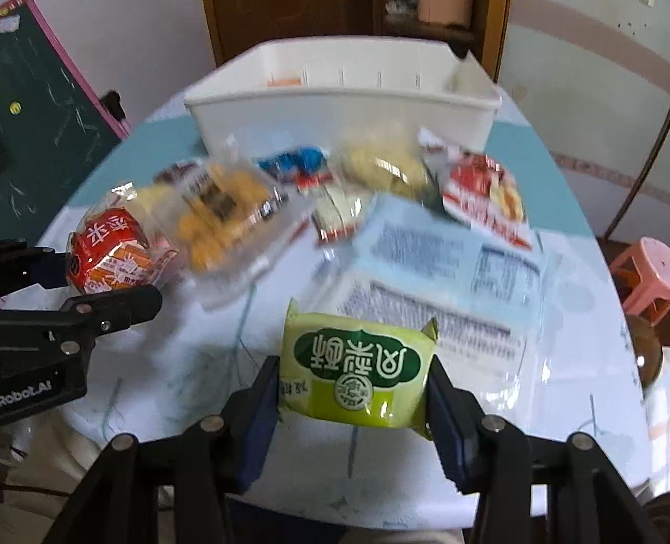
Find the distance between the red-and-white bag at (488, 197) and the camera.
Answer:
20.3 cm
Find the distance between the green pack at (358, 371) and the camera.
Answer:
10.3 cm
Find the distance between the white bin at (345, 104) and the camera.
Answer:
24.7 cm
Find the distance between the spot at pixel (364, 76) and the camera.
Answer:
42.3 cm
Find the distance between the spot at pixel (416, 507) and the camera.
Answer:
12.7 cm
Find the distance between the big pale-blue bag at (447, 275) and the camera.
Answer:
18.2 cm
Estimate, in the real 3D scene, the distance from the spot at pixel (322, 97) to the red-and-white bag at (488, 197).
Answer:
16.1 cm
